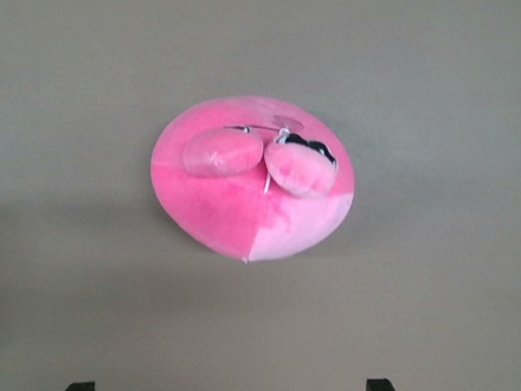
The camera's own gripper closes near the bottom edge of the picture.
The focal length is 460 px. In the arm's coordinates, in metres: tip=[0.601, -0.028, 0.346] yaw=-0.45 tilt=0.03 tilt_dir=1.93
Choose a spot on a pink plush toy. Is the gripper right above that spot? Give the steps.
Pink plush toy: pixel (252, 175)
Spot straight below the gripper: (257, 245)
Offset right in the picture ~ 0.002 m
Offset up in the picture ~ 0.076 m
Picture right, in the arm's axes = (cos(yaw), sin(yaw)) = (cos(-0.45), sin(-0.45)) = (0.900, -0.435)
Picture up, in the arm's axes = (-sin(yaw), cos(yaw)) = (0.435, 0.900)
Move = offset right * picture right + offset up * picture up = 0.002 * (0.900, -0.435) + 0.076 * (0.435, 0.900) = (0.035, 0.068) m
New position = tip + move = (0.601, -0.028) + (0.035, 0.068) = (0.636, 0.040) m
Length of the move = sqrt(0.035**2 + 0.068**2) = 0.076 m
Lined up (within 0.02 m)? 0.076 >= 0.02, so no
